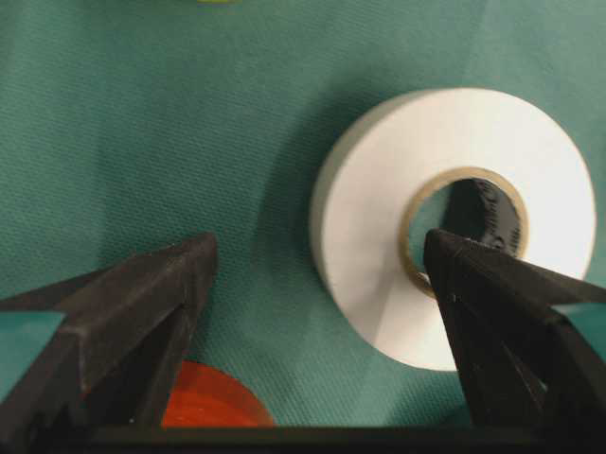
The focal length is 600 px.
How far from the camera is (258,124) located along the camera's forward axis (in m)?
0.162

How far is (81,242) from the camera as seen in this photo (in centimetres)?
15.9

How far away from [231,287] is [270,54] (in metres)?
0.064

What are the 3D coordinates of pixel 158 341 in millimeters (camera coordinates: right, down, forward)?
(-31, 27, 137)

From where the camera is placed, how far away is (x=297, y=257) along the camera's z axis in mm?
172

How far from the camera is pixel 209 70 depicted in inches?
6.17

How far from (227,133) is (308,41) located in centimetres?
3.3

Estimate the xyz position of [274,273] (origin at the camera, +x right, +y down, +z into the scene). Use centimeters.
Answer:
(-0.5, 1.5, 17.1)

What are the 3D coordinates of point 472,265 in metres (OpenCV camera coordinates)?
(0.038, 0.009, 0.129)

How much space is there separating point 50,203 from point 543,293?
0.119m

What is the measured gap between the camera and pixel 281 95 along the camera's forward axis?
0.162m

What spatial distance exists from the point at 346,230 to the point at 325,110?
35 mm

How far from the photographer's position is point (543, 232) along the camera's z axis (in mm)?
164

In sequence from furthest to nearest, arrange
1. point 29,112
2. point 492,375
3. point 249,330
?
1. point 249,330
2. point 29,112
3. point 492,375

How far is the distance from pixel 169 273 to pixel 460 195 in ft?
0.298

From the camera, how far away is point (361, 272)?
0.515 ft

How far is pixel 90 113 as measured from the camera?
0.503ft

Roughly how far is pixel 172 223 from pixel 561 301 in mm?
99

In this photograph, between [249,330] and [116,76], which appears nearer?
[116,76]

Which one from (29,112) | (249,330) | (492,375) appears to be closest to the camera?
(492,375)

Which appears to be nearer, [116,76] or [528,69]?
[116,76]

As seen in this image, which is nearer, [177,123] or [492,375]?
[492,375]

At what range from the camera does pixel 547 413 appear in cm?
9.7
